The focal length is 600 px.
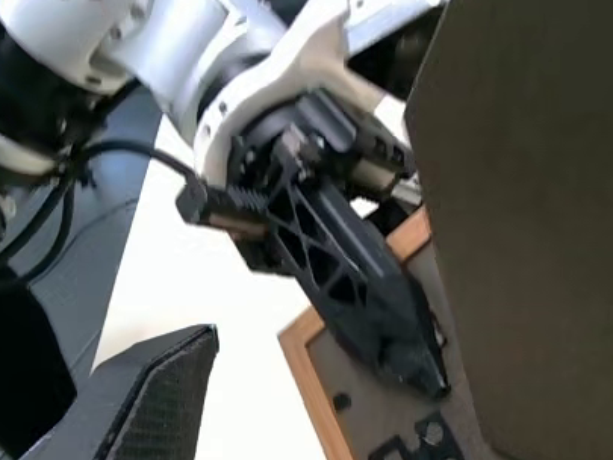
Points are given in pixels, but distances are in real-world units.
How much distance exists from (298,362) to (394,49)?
10.3cm

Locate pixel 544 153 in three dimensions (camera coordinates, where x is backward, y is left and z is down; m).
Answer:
(-0.080, -0.032, -0.010)

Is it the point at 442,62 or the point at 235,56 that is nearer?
the point at 442,62

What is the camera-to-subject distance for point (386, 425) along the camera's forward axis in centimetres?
16.2

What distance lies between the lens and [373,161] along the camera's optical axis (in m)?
0.19

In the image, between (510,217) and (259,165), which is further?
(259,165)

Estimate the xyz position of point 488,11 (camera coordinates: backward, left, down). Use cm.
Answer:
(-7.7, -2.3, -2.8)

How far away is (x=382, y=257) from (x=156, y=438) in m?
0.09

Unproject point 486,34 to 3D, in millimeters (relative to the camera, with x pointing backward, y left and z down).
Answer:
(-78, -23, -25)

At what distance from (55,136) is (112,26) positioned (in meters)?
0.06

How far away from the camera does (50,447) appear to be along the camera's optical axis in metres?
0.07

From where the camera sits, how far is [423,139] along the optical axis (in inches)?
3.70

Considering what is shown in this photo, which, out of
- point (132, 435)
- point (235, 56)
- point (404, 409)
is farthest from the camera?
point (235, 56)

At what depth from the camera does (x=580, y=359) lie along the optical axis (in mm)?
95

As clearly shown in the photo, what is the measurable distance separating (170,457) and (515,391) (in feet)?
0.24

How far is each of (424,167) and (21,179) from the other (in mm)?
238

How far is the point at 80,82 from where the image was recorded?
25.2 cm

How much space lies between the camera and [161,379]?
7.8 cm

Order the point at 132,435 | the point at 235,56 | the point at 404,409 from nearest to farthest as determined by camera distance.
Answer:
the point at 132,435 → the point at 404,409 → the point at 235,56

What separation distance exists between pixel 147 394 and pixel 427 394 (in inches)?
3.83

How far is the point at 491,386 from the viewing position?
0.13 meters

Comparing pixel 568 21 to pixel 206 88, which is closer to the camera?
pixel 568 21

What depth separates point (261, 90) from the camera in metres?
0.19
